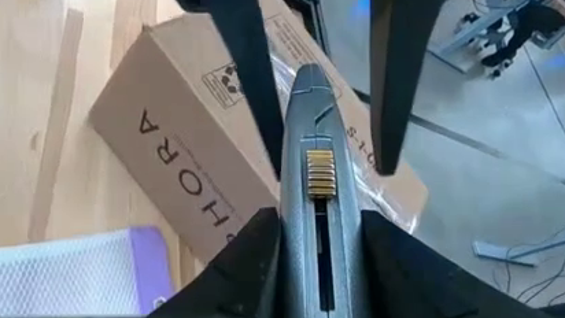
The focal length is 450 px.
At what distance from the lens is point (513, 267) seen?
269.4cm

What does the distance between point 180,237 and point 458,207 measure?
8.224 ft

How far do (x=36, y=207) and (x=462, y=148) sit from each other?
3.04 m

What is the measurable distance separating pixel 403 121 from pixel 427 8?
33 millimetres

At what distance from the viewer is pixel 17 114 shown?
34.8 cm

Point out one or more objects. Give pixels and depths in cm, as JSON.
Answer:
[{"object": "box", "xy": [187, 141], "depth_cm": 32.8}]

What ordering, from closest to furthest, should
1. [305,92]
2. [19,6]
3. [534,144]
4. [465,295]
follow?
[465,295]
[305,92]
[19,6]
[534,144]

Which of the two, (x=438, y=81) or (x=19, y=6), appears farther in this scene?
(x=438, y=81)

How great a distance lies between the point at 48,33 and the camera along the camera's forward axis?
15.67 inches

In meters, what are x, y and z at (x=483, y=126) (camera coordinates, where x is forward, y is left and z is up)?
(3.385, -1.527, 0.246)

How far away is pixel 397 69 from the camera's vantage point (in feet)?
0.43

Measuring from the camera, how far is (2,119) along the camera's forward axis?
0.34 metres

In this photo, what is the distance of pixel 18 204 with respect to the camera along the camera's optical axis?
0.32 meters

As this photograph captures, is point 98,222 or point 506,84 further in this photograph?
point 506,84

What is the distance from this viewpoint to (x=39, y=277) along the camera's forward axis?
307 mm

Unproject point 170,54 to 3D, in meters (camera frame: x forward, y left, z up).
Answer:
(0.302, 0.076, 0.071)

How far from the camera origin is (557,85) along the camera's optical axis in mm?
4591

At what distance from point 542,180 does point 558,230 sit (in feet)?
1.53
